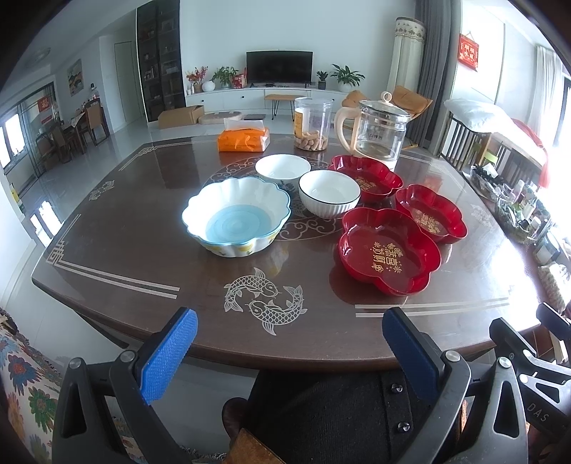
Question: What's the distance between the table located at (118, 228) and the spot at pixel (435, 119) in millimeters? Just the number.
Answer: 2940

Question: Need depth of the scalloped bowl located at (236, 216) from the camera. [millimeters] Just the number.
Answer: 389

Question: Distance of the table located at (118, 228) from the lens in millimeters? Just the number.
Answer: 376

Question: At what distance from the camera does the spot at pixel (208, 160) appear in millimeters? Just the number.
Answer: 568

